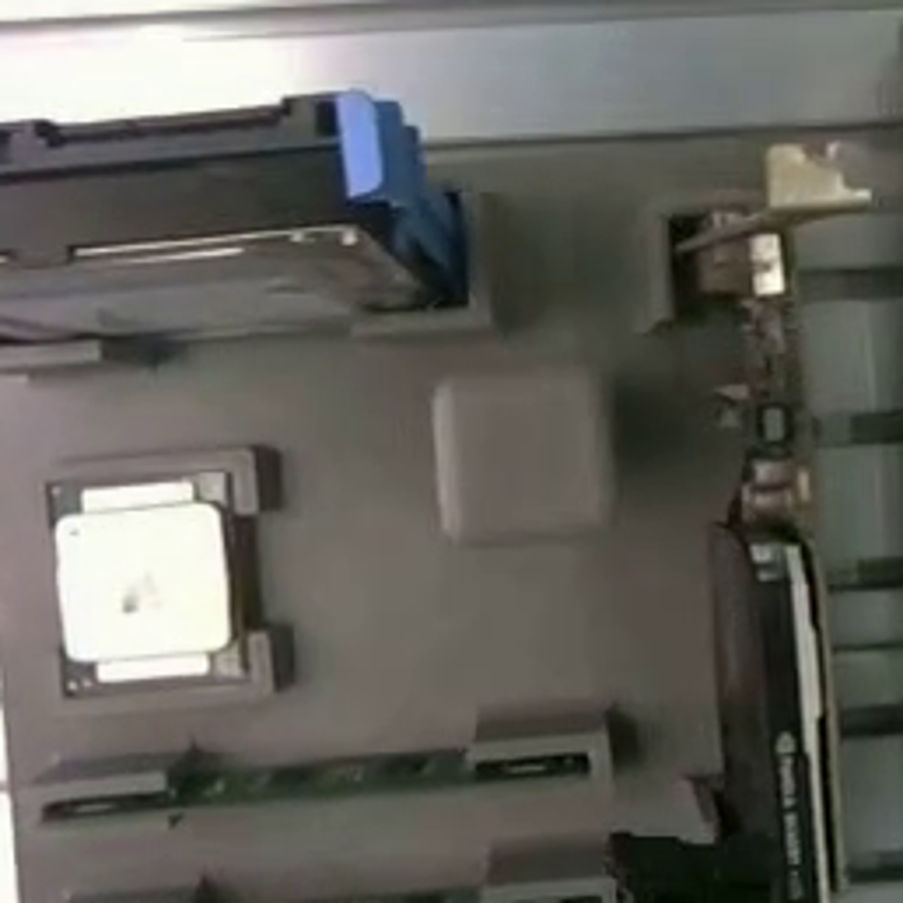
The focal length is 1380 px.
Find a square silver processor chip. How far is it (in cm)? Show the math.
Position in the image: (145, 572)
Edge pixels: (57, 591), (228, 579)
Span in pixels = sqrt((228 - 57)**2 + (591 - 579)**2) = 171 px
Actual span ~ 4.3 cm
Depth = focal length * actual span / span in pixels = 1380 * 4.3 / 171 = 34.7 cm
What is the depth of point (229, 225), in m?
0.218
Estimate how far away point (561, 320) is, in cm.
36.7
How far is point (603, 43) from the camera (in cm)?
37.8
